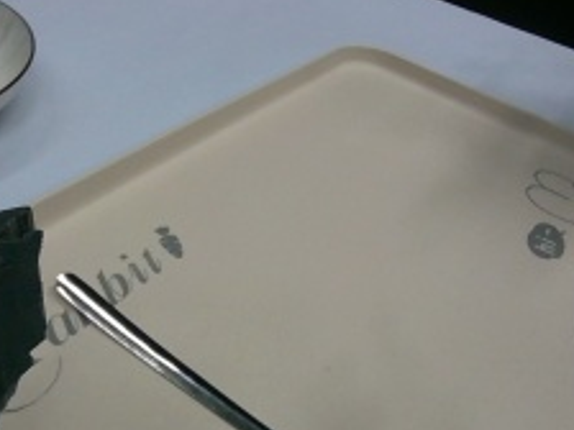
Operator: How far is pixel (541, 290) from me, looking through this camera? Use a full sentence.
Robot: Pixel (541, 290) lies at roughly 10.5 inches from the camera.
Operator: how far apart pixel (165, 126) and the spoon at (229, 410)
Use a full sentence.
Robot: Measured in 3D, the distance from pixel (165, 126) to the spoon at (229, 410) is 7.0 inches.
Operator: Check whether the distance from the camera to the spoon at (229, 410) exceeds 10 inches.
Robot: nope
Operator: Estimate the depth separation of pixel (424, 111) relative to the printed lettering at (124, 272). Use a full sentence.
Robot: Compared with the printed lettering at (124, 272), pixel (424, 111) is farther from the lens by 6.2 inches.
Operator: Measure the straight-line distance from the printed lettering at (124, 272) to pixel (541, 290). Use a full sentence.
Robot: Measured in 3D, the distance from the printed lettering at (124, 272) to pixel (541, 290) is 7.5 inches.
